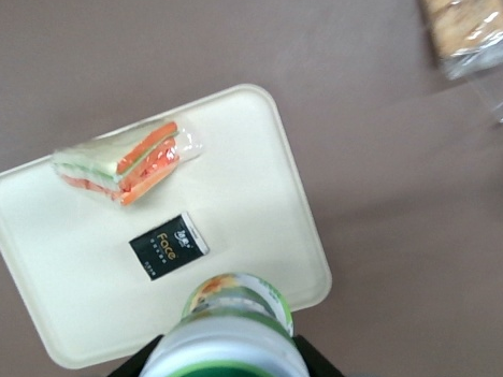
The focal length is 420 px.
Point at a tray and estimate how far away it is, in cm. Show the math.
Position in the image: (95, 305)
Endpoints: (15, 281), (301, 186)
Span in pixels = sqrt((301 - 15)^2 + (281 - 186)^2) = 301 px
Real span ≈ 38.2 cm
Depth = focal length * real span / span in pixels = 420 * 38.2 / 301 = 53.3 cm
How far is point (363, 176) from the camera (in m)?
0.464
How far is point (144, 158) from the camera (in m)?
0.414
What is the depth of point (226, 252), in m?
0.494
